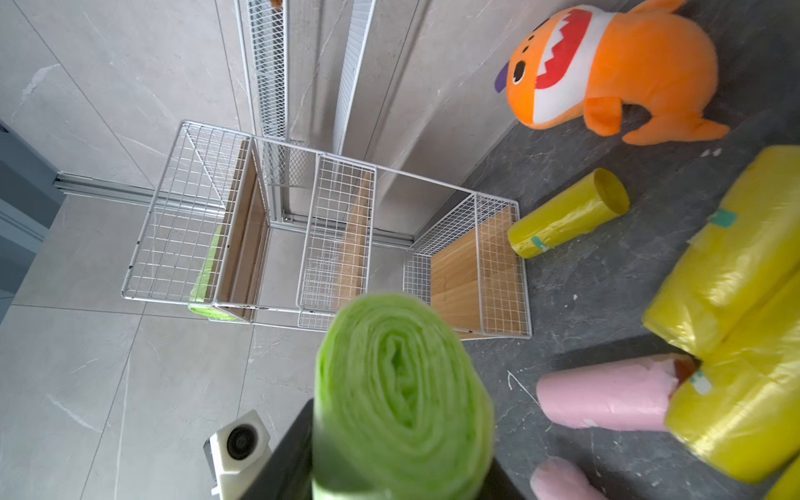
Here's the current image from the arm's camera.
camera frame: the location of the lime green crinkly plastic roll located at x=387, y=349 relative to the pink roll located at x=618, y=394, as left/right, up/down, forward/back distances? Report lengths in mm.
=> left: 203, then up: 93, then back: 170
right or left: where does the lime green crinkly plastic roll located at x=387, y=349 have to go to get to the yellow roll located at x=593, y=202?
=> right
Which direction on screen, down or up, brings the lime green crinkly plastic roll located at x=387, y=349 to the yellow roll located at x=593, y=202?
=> up
